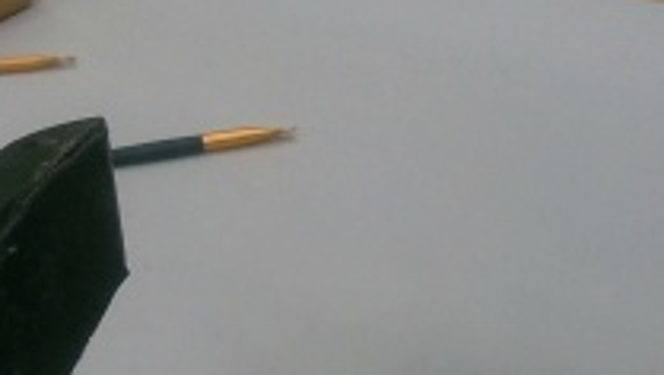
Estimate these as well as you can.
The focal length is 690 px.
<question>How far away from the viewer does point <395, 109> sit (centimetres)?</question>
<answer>About 32.9 centimetres.</answer>
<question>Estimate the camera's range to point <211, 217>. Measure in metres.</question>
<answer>About 0.275 metres.</answer>
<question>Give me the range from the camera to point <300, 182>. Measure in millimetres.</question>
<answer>About 290 millimetres.</answer>
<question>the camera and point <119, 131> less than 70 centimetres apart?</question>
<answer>Yes.</answer>
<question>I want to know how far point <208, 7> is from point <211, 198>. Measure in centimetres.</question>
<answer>About 18.5 centimetres.</answer>
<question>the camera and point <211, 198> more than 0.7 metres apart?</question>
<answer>No.</answer>
